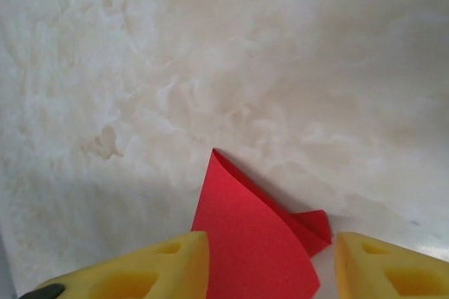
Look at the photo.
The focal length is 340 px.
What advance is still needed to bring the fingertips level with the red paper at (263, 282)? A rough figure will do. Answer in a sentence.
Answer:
I'd say 49 mm.
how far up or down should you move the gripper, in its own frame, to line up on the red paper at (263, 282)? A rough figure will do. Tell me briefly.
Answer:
Around 74 mm down, I think.
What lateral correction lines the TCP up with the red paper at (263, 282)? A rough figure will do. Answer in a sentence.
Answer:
My estimate is 4 mm left.
